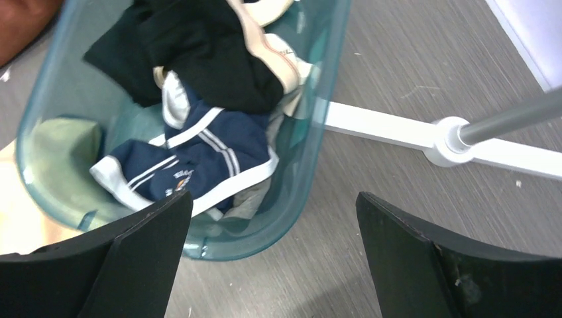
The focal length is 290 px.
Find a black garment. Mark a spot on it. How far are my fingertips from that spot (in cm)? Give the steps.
Where the fingertips would meet: pixel (271, 197), depth: about 14.9 cm
Black garment: pixel (188, 31), depth: about 25.9 cm
Forward = object depth - fingertip depth = 25.9 - 14.9 = 11.0 cm
Right of the fingertips: about -7.8 cm
Down from the fingertips: about -13.7 cm
Straight-line distance = sqrt(forward^2 + right^2 + down^2) = sqrt(11.0^2 + (-7.8)^2 + (-13.7)^2) = 19.2 cm
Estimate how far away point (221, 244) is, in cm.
23.7
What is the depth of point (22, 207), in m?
0.27
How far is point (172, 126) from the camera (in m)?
0.30
